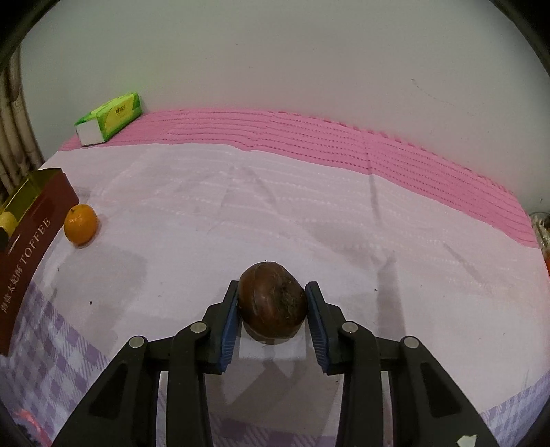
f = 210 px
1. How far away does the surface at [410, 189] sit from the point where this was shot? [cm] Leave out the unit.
21.1
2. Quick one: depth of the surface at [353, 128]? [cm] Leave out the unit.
30.3
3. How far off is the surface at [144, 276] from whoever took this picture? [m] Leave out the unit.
0.127
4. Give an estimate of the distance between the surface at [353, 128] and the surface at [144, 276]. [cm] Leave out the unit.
35.0
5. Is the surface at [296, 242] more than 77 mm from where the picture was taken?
Yes.
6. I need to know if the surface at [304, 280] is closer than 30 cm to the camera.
Yes.
